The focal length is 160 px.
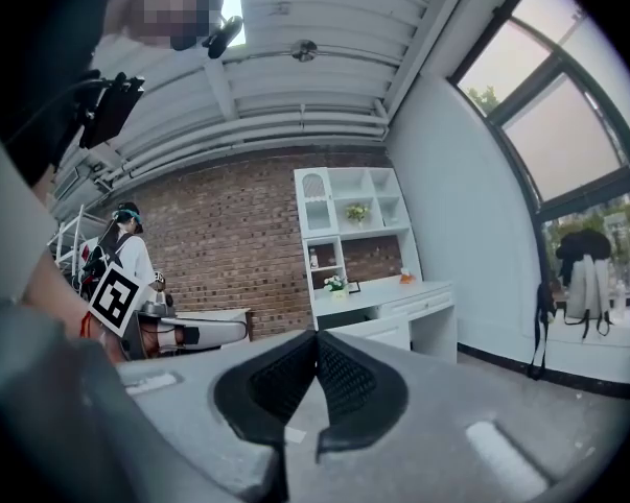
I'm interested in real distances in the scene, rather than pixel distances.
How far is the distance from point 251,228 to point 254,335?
105.0 cm

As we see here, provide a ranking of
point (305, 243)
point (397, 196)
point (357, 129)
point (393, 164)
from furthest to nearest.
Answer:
point (393, 164)
point (357, 129)
point (397, 196)
point (305, 243)

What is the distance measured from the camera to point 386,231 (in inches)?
53.48

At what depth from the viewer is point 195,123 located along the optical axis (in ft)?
4.235

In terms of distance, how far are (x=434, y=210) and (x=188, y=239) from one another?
98.92 inches

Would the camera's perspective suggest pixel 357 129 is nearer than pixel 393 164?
Yes

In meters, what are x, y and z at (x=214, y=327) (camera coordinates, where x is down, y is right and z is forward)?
(0.094, -0.124, 0.166)

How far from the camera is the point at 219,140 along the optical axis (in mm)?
1350

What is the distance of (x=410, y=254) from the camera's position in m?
1.357

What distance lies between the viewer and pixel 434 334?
3.471 ft

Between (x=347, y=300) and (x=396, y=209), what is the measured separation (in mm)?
1030

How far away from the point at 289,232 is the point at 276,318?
845 millimetres

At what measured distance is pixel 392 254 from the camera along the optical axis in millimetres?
1592

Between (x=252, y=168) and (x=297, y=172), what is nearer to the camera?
(x=297, y=172)

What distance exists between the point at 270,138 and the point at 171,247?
1.648 meters

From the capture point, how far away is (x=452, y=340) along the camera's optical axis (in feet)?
2.816

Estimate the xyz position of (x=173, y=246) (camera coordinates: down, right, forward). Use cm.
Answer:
(-5.0, -154.7, 140.1)

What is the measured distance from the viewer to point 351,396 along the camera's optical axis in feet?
0.218

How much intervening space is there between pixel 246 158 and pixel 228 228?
34.79 inches

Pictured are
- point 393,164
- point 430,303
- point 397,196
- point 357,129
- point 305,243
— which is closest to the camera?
point 430,303

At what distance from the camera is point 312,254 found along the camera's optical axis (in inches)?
53.42

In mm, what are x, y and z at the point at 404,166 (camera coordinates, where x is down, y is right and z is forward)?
(-995, 1044, 1557)

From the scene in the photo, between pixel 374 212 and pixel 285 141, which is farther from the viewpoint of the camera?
pixel 285 141
